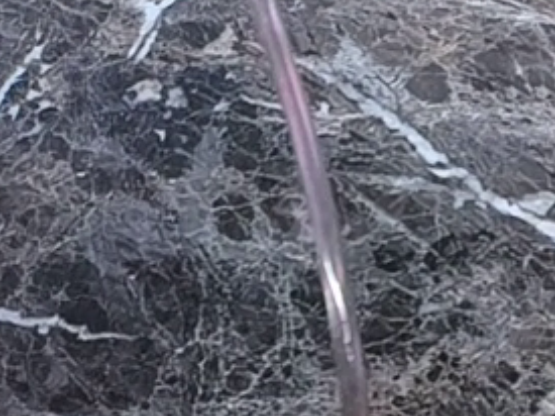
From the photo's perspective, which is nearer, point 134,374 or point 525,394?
point 525,394

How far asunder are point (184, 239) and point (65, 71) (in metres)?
0.102

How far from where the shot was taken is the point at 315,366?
214 millimetres

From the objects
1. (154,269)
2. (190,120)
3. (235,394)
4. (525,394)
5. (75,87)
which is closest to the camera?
(525,394)

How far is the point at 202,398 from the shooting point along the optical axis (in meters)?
0.218

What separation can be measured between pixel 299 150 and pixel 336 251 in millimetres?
41

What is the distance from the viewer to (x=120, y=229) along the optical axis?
0.250 m

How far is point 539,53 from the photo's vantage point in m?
0.239

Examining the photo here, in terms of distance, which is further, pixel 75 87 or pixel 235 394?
pixel 75 87

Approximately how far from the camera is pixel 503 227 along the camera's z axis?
0.217 meters

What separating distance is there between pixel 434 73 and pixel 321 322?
0.327ft

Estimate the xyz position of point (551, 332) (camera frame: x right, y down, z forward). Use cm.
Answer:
(8.5, 3.8, 20.0)

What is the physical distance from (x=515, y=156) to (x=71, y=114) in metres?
0.176

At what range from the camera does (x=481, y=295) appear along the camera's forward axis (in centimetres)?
21.0

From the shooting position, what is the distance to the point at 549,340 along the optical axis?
0.199 metres

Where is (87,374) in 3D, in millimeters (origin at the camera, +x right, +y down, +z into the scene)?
(-67, 57, 231)

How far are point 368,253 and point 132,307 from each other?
0.275 feet

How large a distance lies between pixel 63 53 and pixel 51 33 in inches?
0.65

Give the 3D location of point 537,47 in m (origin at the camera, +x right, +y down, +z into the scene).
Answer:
(0.096, -0.061, 0.241)

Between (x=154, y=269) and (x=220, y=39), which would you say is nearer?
(x=154, y=269)

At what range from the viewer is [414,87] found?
0.805ft

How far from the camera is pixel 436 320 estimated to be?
211 millimetres

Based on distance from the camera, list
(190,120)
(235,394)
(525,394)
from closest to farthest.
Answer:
(525,394)
(235,394)
(190,120)
